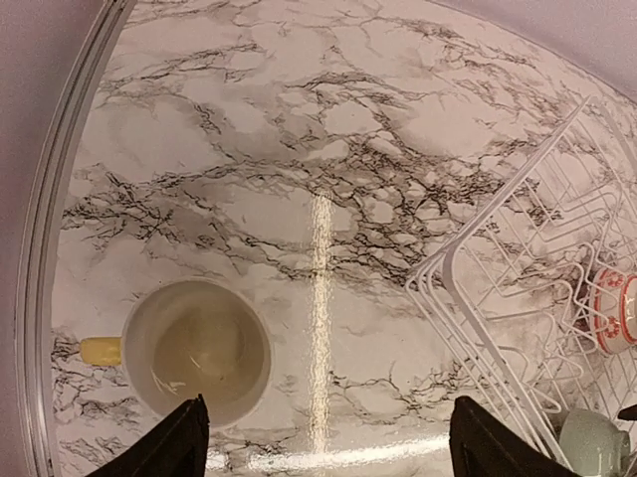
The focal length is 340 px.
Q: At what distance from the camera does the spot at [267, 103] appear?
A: It's about 0.298 meters away.
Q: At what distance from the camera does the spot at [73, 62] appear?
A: It's about 0.299 meters away.
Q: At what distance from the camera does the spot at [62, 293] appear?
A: It's about 0.227 meters away.
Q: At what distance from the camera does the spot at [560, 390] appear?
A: It's about 0.304 meters away.
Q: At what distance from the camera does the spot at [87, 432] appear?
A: It's about 0.207 meters away.
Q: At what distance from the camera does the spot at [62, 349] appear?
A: It's about 0.217 meters away.
